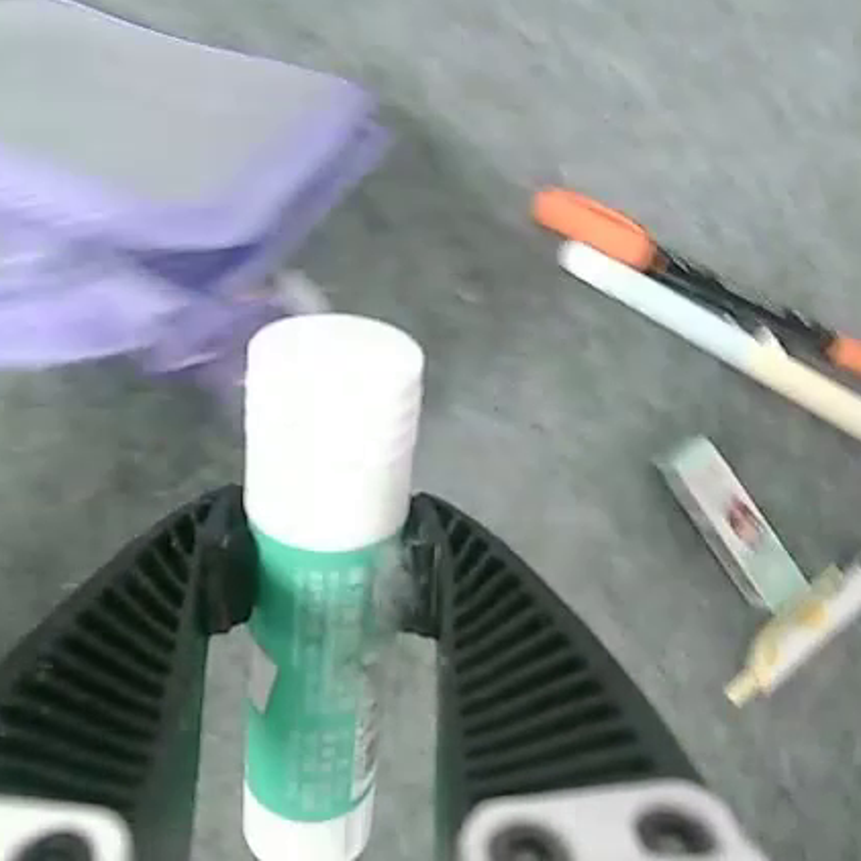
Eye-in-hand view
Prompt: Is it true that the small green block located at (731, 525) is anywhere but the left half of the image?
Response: yes

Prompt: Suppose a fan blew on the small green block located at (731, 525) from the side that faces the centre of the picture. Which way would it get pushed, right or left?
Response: right

